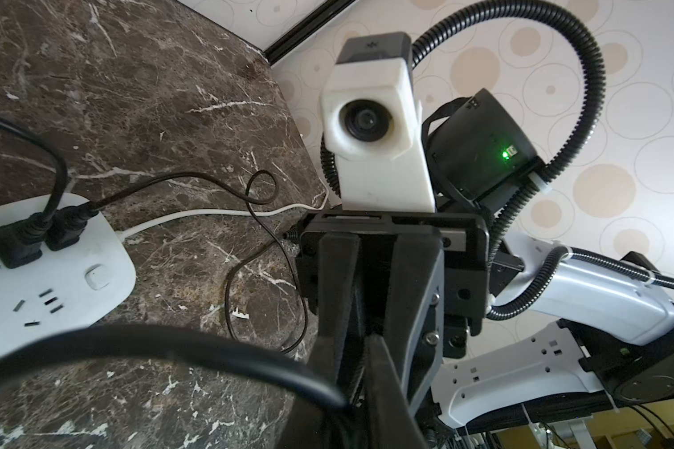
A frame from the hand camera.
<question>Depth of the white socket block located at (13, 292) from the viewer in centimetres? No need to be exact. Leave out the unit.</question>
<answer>19</answer>
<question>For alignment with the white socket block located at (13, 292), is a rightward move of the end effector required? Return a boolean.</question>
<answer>False</answer>
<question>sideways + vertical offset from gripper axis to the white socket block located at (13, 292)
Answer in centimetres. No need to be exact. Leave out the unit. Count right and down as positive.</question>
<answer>[-21, 6]</answer>
